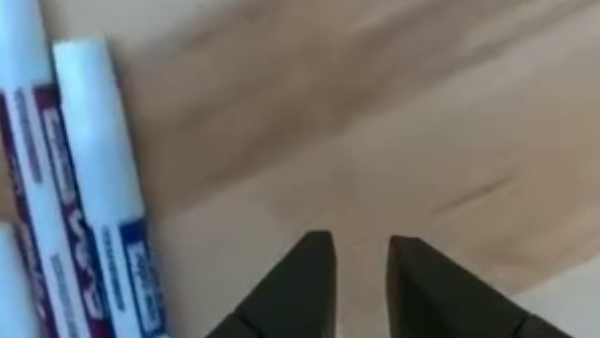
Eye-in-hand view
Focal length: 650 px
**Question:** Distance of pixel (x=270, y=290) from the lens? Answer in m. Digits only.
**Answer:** 0.082

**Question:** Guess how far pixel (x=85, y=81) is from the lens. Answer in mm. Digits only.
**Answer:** 109

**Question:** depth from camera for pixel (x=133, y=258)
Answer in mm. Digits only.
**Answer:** 115

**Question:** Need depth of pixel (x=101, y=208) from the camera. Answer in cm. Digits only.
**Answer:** 11.2

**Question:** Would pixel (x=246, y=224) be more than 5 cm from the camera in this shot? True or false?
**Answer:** true

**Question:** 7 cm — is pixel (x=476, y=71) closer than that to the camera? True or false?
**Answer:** false

